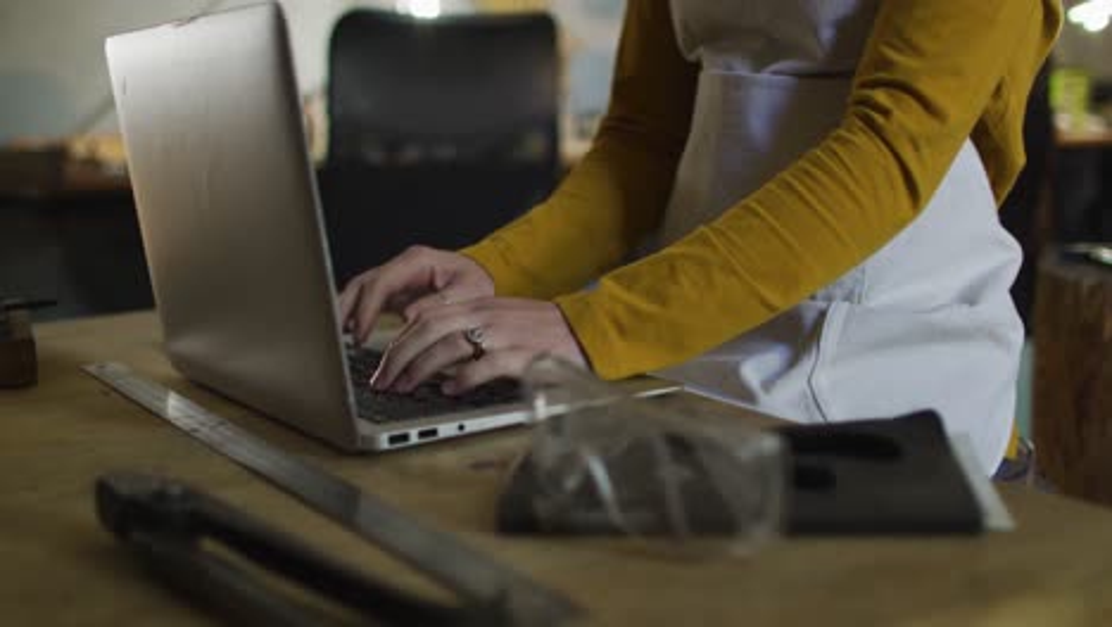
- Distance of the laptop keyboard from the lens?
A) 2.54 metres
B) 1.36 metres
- B
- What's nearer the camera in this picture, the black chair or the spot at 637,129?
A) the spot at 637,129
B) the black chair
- A
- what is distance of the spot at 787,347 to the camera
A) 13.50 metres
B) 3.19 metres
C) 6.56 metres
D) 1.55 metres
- D
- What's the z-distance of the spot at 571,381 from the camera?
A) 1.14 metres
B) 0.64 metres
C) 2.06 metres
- A
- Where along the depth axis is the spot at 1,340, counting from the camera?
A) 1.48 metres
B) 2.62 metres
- A
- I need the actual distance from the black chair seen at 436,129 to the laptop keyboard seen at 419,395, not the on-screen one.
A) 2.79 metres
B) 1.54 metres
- B
